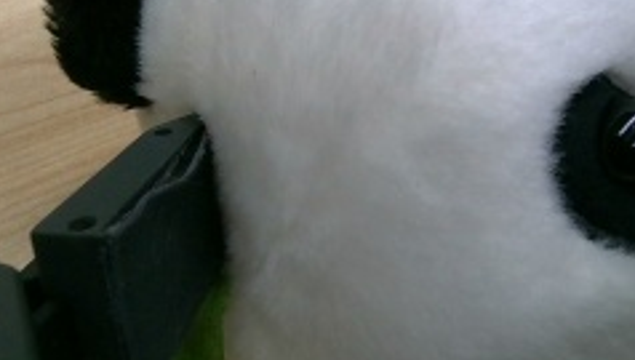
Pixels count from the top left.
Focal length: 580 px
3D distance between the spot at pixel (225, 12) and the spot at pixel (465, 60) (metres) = 0.038
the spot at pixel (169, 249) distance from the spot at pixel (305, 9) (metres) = 0.037
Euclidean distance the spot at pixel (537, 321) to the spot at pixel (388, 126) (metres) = 0.031
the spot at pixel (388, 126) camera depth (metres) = 0.072
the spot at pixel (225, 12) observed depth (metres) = 0.087
